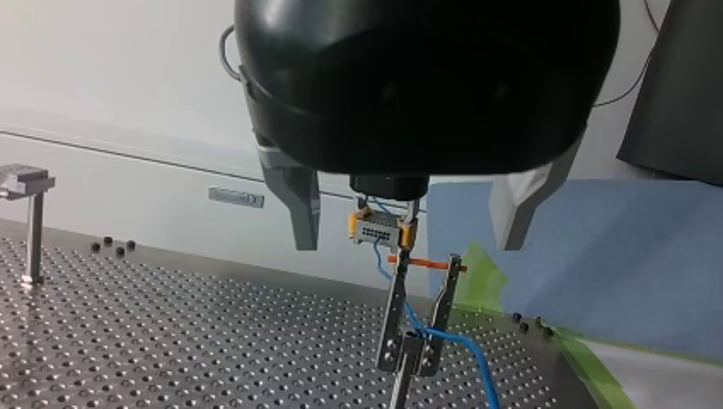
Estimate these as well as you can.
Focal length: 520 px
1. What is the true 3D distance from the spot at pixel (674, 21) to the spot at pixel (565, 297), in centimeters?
71.5
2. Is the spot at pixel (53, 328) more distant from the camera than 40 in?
no
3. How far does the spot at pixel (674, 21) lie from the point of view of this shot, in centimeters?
113.1
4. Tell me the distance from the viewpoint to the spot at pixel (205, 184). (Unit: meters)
1.102
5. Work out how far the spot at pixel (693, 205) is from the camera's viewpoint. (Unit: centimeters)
101.7
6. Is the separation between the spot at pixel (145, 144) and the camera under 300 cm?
yes
